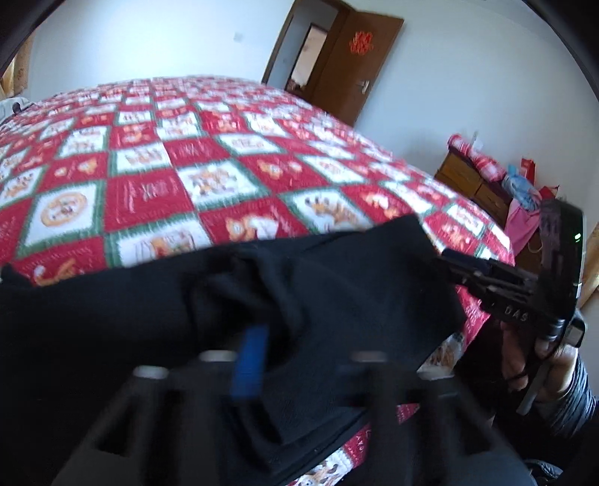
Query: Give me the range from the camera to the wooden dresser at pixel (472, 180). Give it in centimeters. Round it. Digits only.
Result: 116
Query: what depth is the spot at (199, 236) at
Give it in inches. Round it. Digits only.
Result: 7
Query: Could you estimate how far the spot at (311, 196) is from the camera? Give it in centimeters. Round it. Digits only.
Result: 26
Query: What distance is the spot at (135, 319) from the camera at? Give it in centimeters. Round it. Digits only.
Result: 10
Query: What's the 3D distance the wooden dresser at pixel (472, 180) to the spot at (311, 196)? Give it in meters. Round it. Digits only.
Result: 1.58
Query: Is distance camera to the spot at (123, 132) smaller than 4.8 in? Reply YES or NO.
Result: NO
